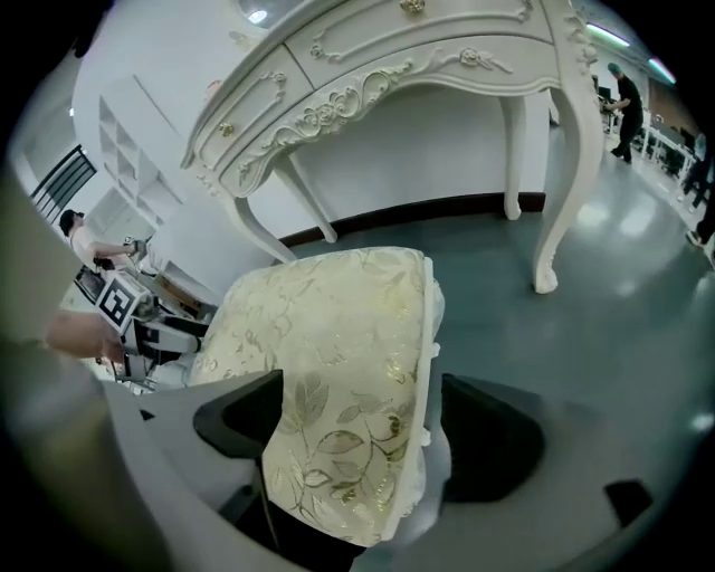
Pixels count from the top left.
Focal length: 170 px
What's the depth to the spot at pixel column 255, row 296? 20.8cm
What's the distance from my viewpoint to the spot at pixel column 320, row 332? 13.0cm
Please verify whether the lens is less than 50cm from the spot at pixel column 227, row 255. No
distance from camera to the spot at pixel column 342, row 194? 80.6cm
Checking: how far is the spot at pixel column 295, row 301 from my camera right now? 16.4cm
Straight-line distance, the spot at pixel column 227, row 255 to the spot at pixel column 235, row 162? 86.7cm
